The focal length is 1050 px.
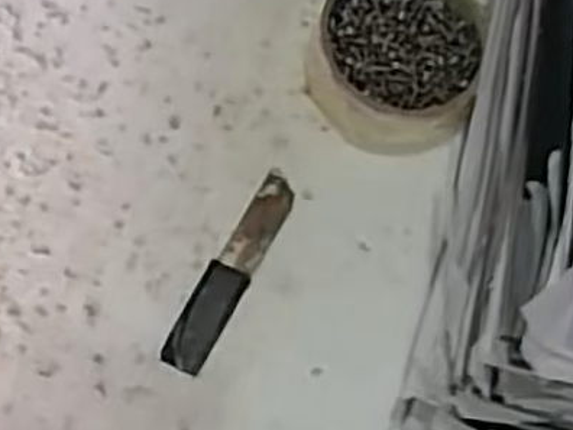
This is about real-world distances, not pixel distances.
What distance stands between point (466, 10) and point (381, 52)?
0.154ft

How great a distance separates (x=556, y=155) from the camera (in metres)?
0.348

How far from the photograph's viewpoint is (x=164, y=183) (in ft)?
1.668

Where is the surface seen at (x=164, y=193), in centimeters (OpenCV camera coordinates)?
(-5.9, -1.1, 50.6)

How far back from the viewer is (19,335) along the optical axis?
1.565ft

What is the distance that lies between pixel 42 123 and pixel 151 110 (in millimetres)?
54

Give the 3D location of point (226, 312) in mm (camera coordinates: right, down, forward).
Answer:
(-28, 44, 485)

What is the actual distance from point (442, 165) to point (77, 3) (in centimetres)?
20.4

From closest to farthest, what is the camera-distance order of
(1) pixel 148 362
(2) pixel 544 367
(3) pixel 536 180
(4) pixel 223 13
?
(2) pixel 544 367
(3) pixel 536 180
(1) pixel 148 362
(4) pixel 223 13

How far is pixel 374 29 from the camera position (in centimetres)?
52.1

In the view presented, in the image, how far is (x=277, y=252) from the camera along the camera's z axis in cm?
49.6

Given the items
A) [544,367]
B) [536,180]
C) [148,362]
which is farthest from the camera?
[148,362]

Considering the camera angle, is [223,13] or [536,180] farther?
[223,13]

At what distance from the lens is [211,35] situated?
20.81 inches

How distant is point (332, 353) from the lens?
0.481 metres

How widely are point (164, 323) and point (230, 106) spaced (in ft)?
0.376

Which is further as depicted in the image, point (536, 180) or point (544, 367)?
point (536, 180)

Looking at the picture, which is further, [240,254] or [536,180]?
[240,254]

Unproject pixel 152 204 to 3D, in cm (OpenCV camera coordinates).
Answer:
(-6.4, -0.5, 50.2)

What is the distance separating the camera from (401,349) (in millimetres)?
481

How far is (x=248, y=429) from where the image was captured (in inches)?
18.46

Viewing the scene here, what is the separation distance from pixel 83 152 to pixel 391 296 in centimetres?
16.4

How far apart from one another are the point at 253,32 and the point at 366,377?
0.182 meters
